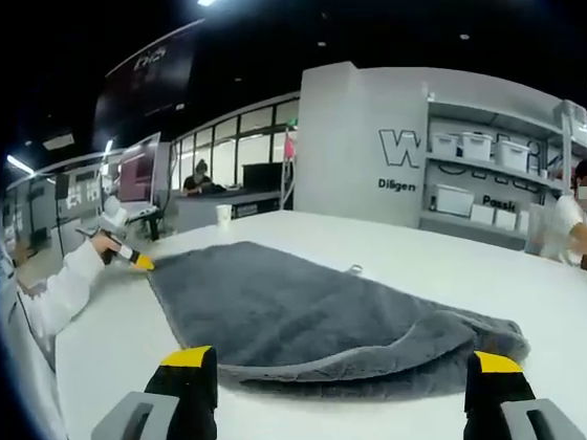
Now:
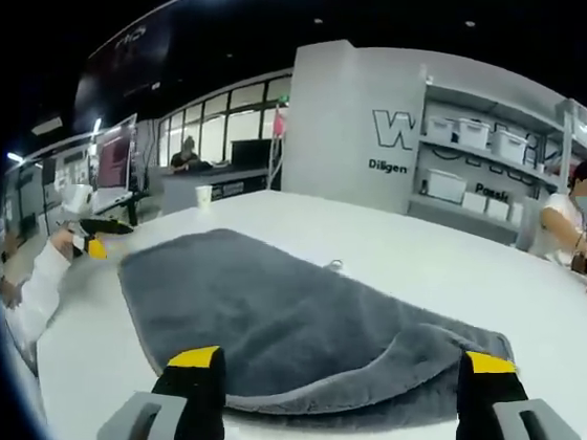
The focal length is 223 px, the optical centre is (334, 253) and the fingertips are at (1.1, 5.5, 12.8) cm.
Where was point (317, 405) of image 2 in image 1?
[352, 369]
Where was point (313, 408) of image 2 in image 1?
[349, 371]
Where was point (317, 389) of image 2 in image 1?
[350, 356]
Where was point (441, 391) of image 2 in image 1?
[459, 362]
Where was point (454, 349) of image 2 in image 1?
[467, 329]
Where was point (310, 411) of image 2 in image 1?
[345, 376]
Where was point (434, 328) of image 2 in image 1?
[449, 313]
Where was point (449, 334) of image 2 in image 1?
[462, 318]
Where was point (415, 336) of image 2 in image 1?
[432, 320]
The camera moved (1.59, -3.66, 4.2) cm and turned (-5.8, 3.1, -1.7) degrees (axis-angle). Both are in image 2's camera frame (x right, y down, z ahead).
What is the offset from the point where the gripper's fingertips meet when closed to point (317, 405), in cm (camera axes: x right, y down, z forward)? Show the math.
Match in image 1: (352, 369)
Lens distortion: too large to triangulate
Depth by eye ≈ 15.0 cm
Right of the camera ≈ -1.5 cm
Down from the camera ≈ 12.5 cm
From the fingertips = (right, down, depth) - fingertips = (-1.5, 12.5, 15.0) - (1.1, 5.5, 12.8) = (-2.6, 7.0, 2.2) cm
If I closed now, would that point be between the fingertips? no
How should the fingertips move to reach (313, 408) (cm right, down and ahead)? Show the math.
Match in image 1: (349, 371)
Lens distortion: too large to triangulate
Depth by eye ≈ 14.9 cm
Right of the camera ≈ -1.7 cm
Down from the camera ≈ 12.6 cm
From the fingertips = (right, down, depth) - fingertips = (-1.7, 12.6, 14.9) - (1.1, 5.5, 12.8) = (-2.8, 7.1, 2.1) cm
If I closed now, would that point be between the fingertips? no
